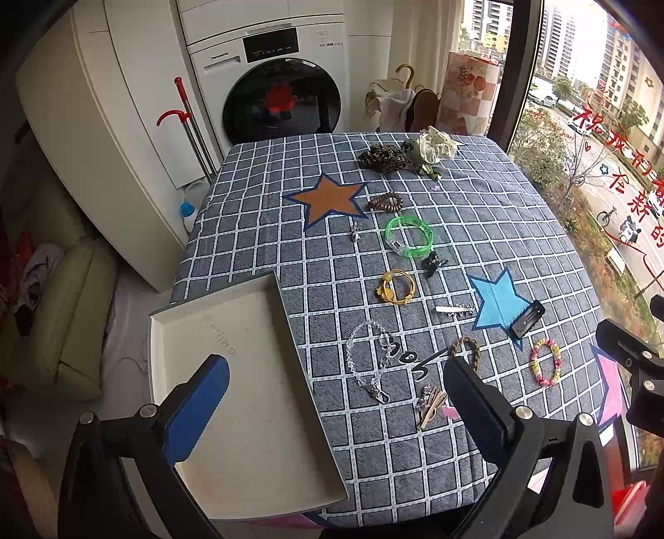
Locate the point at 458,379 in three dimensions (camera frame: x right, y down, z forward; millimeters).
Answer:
(50, 39, 90)

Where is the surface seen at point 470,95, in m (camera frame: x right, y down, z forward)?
(0.415, -0.574, 0.542)

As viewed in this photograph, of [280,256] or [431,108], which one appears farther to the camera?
[431,108]

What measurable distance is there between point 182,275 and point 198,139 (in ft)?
2.025

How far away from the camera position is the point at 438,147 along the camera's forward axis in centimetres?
43.6

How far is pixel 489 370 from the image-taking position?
0.276m

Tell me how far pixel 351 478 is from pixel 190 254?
0.428 meters

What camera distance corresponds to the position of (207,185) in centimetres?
102.5

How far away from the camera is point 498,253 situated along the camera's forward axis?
0.369 meters

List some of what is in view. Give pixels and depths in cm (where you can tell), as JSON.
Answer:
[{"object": "white tray", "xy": [233, 373]}, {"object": "green bangle", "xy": [409, 236]}, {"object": "white scrunchie", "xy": [434, 147], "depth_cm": 44.2}, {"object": "washing machine", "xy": [270, 83], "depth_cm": 73.0}, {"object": "brown bead bracelet", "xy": [385, 202]}, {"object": "cream sofa", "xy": [50, 307]}]

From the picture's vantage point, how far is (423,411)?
261mm

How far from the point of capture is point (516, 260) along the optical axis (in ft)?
1.178

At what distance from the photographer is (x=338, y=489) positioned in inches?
8.30

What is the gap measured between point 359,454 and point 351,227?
331mm

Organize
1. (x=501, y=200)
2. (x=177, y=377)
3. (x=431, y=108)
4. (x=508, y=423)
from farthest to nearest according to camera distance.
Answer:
1. (x=431, y=108)
2. (x=501, y=200)
3. (x=177, y=377)
4. (x=508, y=423)

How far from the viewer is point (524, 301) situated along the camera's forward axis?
32.2 centimetres

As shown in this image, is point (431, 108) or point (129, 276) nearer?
point (431, 108)

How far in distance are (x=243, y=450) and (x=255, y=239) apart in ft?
1.052
